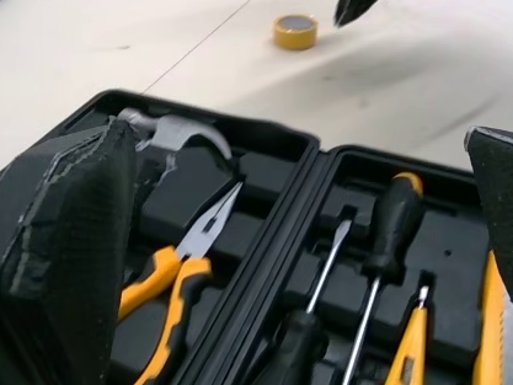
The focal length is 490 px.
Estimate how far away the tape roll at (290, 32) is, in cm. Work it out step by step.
Real size: about 4.5 cm
Endpoints: (273, 32), (316, 32)
Size in pixels = 316 - 273 = 43 px
Distance = focal length * real size / size in pixels = 490 * 4.5 / 43 = 51.3 cm
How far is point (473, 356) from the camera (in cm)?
22.2
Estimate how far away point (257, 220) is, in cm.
28.0
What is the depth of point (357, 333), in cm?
23.2
